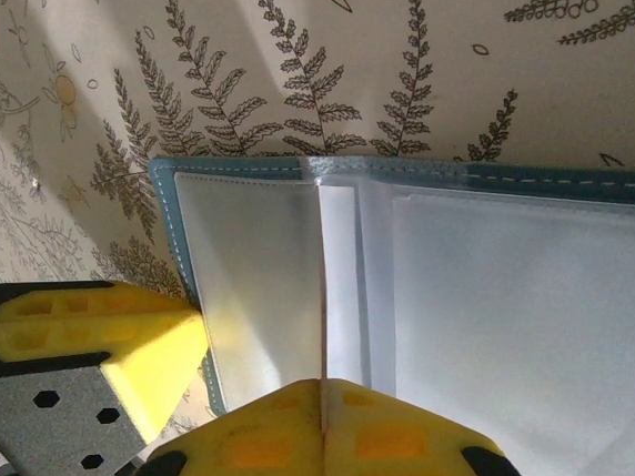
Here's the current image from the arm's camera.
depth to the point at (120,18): 13 centimetres.
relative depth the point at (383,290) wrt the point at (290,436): 4 centimetres.
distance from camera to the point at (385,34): 9 centimetres.
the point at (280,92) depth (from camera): 11 centimetres.
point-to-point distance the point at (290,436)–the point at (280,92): 8 centimetres.
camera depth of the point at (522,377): 9 centimetres.
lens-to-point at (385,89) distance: 9 centimetres.
